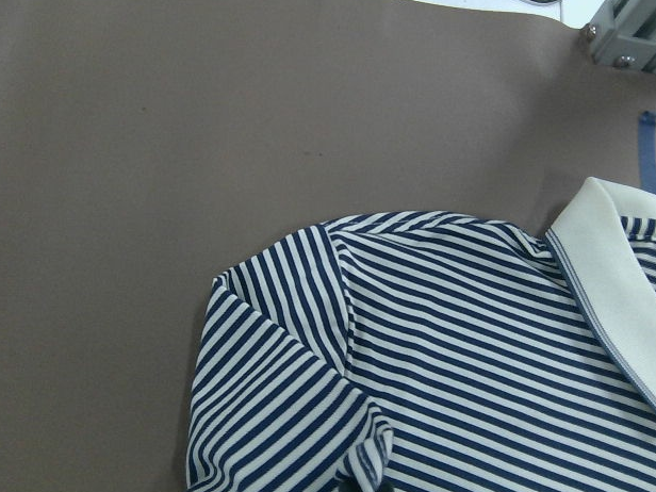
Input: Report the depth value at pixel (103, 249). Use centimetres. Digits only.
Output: 23.3
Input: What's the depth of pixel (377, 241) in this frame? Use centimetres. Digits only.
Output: 23.9
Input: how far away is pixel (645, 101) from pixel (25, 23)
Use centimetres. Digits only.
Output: 36.2
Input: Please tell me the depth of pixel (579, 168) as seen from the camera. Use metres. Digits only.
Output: 0.270
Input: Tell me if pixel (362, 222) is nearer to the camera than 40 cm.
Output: Yes
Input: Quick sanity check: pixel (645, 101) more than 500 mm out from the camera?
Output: No
